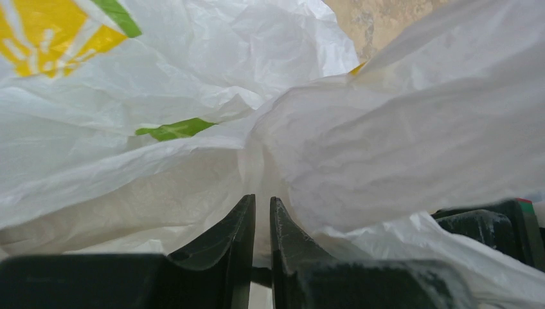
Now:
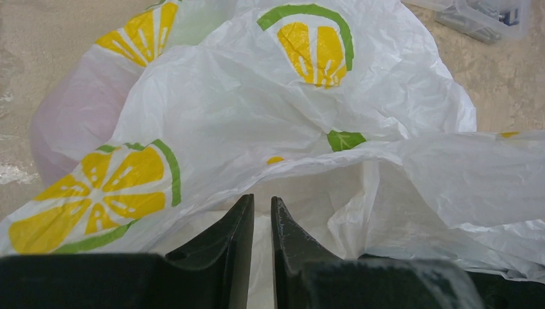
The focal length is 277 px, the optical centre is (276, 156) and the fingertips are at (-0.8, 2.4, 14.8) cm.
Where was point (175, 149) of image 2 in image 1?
out of view
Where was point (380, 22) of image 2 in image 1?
out of view
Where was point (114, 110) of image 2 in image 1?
out of view
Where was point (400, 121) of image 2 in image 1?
[247, 89]
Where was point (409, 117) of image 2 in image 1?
[256, 81]
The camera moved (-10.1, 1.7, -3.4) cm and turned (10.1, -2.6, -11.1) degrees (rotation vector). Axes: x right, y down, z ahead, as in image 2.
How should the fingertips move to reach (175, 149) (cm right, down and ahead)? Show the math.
Match in image 1: out of view, so can't triangulate
Depth by eye: about 17.6 cm
Right of the camera = (x - centre x) * depth / focal length = (175 - 276) * 17.6 / 277 = -6.4 cm
Down from the camera = (y - centre y) * depth / focal length = (149 - 156) * 17.6 / 277 = -0.4 cm
Offset = (right, down, depth) - fingertips = (-6.4, -0.4, 17.6) - (-0.8, 2.4, 14.8) = (-5.6, -2.8, 2.8) cm
Between the fingers? no
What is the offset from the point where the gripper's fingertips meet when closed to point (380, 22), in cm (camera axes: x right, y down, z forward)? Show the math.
Match in image 1: out of view, so can't triangulate
Depth by eye: about 21.5 cm
Right of the camera: about 8.2 cm
Down from the camera: about -10.5 cm
Offset = (right, down, depth) - fingertips = (8.2, -10.5, 21.5) - (-0.8, 2.4, 14.8) = (9.0, -12.9, 6.7) cm
Between the fingers? no
